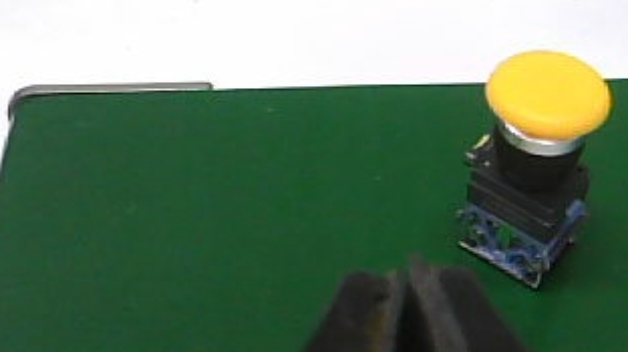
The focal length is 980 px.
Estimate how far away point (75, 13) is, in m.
0.546
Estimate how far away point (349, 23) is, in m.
0.557
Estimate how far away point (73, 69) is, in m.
0.510
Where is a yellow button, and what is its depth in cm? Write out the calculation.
Pixel: (546, 93)
Edge pixels: (488, 95), (610, 95)
Span in pixels = 610 - 488 = 122 px
Real span ≈ 3.7 cm
Distance = focal length × real span / span in pixels = 980 × 3.7 / 122 = 29.7 cm
